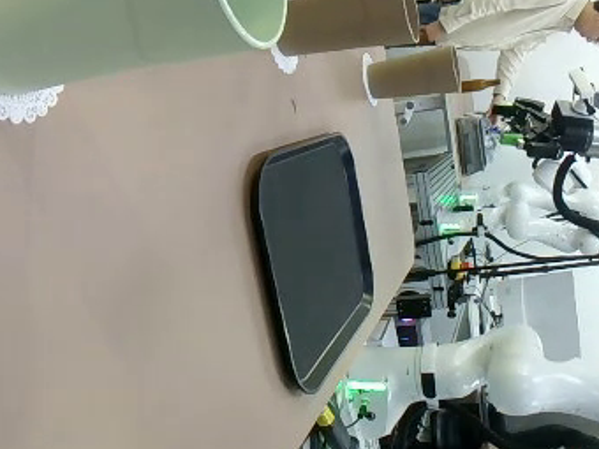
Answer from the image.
what depth is the spot at (80,360) at
Round it. Don't use digits.
Thirty-seven centimetres.
what depth is the spot at (506,256) at
Round it. Don't use digits.
Two hundred eighty-four centimetres.
what depth is the spot at (476,312) at
Round it. Don't use digits.
Two hundred seventy-nine centimetres.
what depth is the spot at (57,210) at
Round it. Don't use digits.
Thirty-seven centimetres.
